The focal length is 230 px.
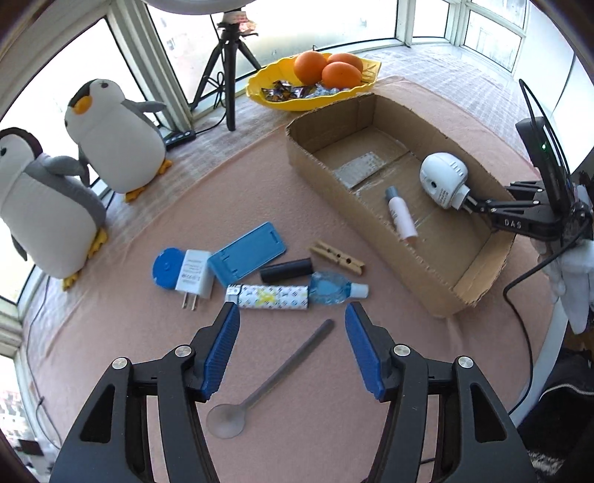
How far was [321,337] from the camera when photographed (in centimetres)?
20.0

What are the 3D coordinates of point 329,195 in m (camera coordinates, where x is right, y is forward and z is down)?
(0.039, 0.233, -0.054)

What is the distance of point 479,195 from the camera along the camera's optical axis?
21.1cm

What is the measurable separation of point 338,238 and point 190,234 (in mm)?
177

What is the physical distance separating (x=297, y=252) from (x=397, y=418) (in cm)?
20.0

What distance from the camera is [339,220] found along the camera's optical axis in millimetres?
248

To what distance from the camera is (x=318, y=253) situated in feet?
0.75

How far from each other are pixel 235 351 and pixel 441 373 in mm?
188

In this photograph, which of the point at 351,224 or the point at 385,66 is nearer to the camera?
the point at 351,224

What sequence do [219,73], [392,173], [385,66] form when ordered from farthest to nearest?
[385,66], [219,73], [392,173]

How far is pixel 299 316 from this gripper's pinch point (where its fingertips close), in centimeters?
8.6

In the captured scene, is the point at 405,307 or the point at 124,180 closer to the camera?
the point at 405,307

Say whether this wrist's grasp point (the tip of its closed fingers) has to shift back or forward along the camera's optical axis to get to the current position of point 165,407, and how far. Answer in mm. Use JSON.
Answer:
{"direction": "back", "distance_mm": 85}

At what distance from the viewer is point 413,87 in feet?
1.23

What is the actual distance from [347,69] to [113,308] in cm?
52.9

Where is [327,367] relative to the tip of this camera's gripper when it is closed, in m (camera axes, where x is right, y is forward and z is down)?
(0.032, 0.057, 0.075)

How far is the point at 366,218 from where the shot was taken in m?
0.19

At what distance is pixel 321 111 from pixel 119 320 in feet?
1.22

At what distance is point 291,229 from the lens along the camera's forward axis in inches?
9.84

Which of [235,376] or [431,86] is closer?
[235,376]

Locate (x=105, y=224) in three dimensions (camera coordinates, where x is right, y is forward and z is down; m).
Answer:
(-0.328, 0.302, -0.041)

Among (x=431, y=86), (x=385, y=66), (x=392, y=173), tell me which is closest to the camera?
(x=392, y=173)

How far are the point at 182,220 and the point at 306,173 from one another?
16.9 centimetres

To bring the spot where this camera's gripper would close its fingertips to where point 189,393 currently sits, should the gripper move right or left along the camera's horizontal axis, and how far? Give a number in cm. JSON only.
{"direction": "left", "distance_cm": 3.3}

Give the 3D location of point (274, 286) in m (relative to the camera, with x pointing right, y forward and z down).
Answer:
(-0.018, 0.223, 0.038)

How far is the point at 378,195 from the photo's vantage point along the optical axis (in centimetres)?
24.9

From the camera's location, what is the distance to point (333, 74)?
1.034 feet
